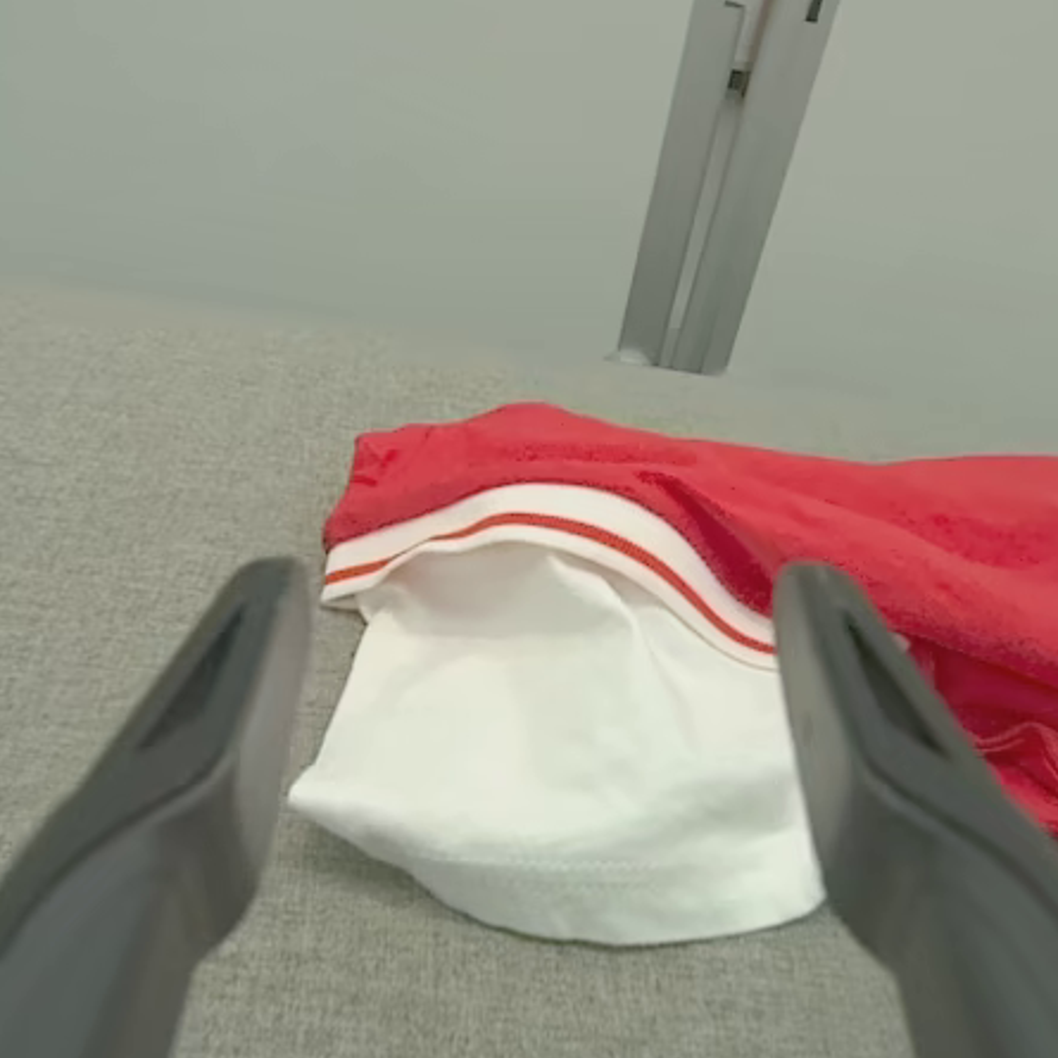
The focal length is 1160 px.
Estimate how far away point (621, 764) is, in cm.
22.5
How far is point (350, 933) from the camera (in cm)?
21.5
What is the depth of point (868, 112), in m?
0.702
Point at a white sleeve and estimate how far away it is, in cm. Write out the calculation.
Pixel: (552, 764)
Opposite edges: (546, 940), (593, 491)
Size in pixels = √((593 - 546)² + (940 - 491)²) = 451 px
Real size ≈ 9.5 cm
Distance from the camera = focal length · real size / size in pixels = 1160 · 9.5 / 451 = 24.4 cm
